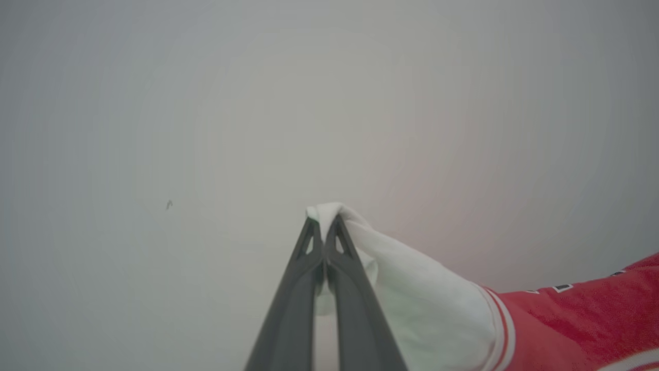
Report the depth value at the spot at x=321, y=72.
~30.2 centimeters.
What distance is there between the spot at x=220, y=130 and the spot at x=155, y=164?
~8.5 centimeters.
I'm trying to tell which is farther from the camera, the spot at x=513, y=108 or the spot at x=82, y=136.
The spot at x=513, y=108.
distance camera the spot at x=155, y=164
~29.1 centimeters.
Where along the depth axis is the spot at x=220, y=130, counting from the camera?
~29.5 centimeters.
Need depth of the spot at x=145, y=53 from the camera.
~27.2 centimeters.
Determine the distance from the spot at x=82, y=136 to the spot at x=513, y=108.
~54.7 centimeters.
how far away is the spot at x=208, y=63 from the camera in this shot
~28.2 centimeters.
